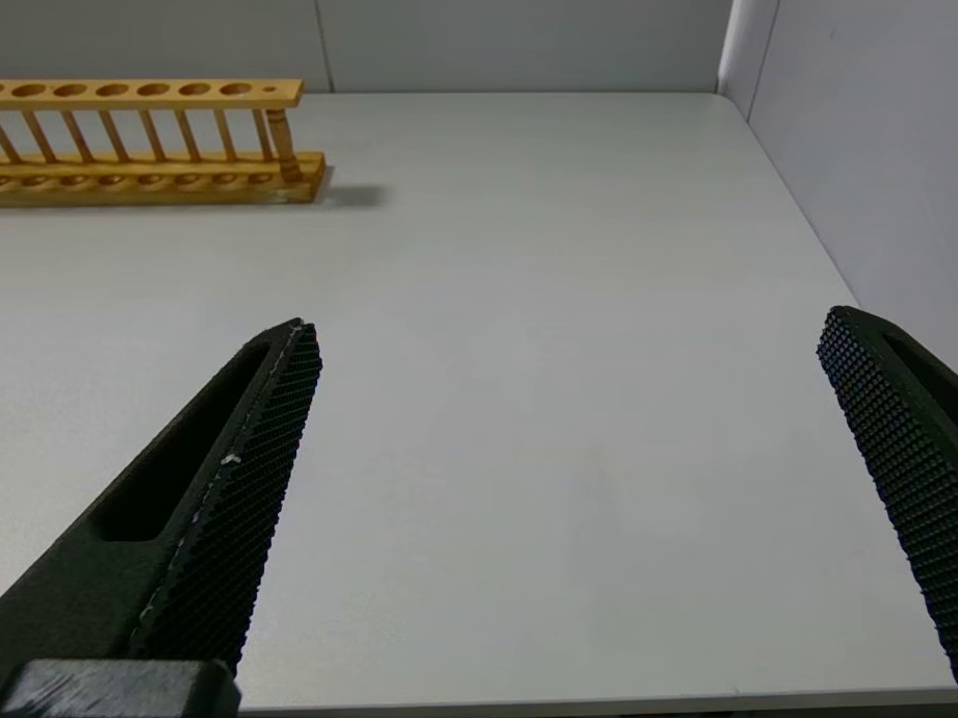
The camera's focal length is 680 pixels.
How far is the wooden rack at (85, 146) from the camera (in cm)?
51.4
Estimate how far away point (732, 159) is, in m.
0.655
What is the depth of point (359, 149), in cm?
64.4
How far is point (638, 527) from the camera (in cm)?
31.8
